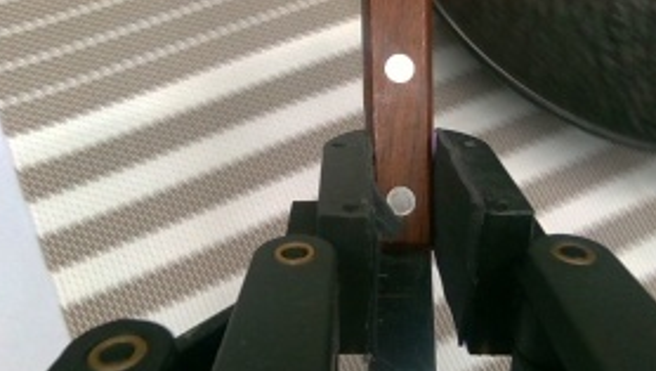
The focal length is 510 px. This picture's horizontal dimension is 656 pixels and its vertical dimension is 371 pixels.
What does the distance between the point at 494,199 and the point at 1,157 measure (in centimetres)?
15.7

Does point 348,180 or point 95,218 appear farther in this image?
point 95,218

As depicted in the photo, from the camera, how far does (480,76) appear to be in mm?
182

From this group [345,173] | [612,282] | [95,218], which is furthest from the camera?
[95,218]

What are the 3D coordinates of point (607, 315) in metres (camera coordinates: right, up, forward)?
(0.033, -0.016, 0.060)

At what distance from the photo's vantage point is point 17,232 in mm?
160

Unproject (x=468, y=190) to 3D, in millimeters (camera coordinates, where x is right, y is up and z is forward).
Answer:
(22, -1, 79)

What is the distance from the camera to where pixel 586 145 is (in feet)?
0.583

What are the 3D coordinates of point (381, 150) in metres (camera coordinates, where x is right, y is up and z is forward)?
(0.010, 0.007, 0.094)

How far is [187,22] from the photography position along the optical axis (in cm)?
18.0

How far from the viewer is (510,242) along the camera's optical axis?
7.5 cm

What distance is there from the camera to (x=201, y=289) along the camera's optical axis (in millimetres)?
159

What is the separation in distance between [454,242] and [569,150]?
0.377 ft

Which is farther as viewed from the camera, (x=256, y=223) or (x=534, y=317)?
(x=256, y=223)

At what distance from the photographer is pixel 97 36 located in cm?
17.7

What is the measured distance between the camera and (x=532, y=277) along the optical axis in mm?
71

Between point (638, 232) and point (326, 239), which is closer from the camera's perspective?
point (326, 239)

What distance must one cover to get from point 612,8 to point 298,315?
17.8cm

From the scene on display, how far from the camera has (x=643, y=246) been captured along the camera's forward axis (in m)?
0.170

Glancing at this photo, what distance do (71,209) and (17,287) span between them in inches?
1.05

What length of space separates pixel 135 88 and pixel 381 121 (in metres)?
0.111

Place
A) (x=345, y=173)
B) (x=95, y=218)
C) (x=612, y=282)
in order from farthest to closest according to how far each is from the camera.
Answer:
(x=95, y=218)
(x=345, y=173)
(x=612, y=282)

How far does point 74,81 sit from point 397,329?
0.141 metres
